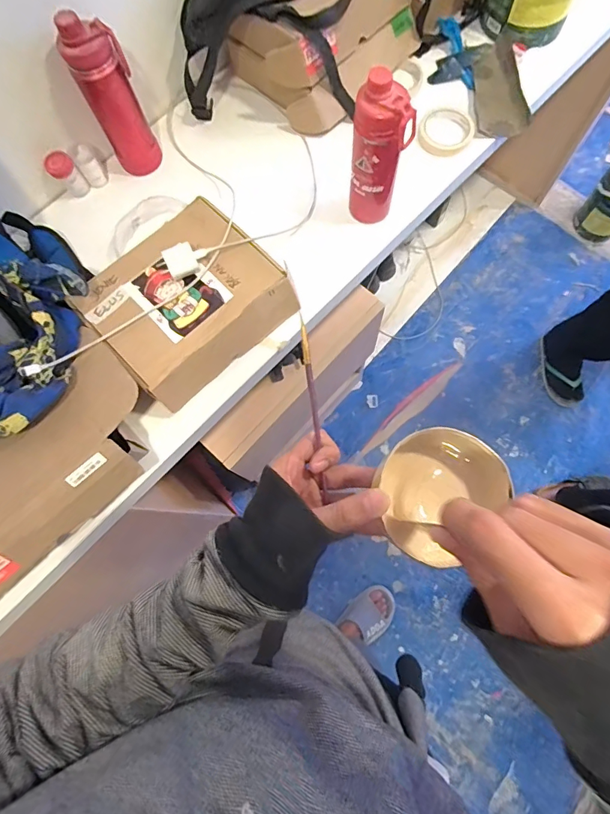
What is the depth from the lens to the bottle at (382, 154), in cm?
64.4
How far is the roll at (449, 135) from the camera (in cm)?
77.6
